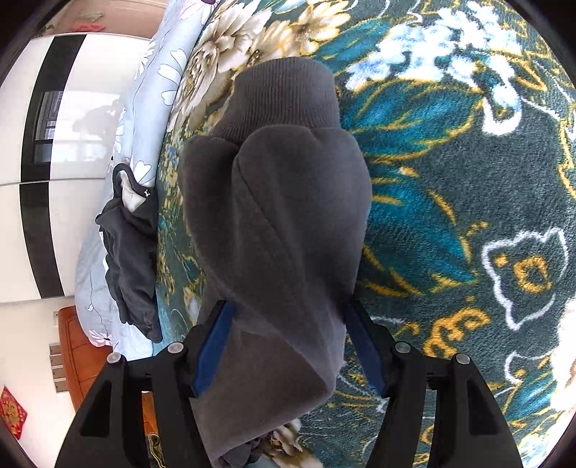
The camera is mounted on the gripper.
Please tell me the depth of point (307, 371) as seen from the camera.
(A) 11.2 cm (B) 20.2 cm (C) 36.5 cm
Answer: (A) 11.2 cm
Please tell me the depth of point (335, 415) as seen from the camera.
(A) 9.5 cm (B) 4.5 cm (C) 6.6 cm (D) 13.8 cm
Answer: (D) 13.8 cm
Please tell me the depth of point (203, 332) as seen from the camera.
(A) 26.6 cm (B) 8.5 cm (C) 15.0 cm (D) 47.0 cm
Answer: (B) 8.5 cm
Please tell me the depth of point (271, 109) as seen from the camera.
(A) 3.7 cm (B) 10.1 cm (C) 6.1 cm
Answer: (B) 10.1 cm
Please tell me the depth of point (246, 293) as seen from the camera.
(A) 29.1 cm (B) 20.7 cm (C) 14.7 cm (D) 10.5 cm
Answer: (D) 10.5 cm
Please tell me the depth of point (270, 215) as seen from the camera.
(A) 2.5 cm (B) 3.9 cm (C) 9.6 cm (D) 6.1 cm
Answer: (C) 9.6 cm
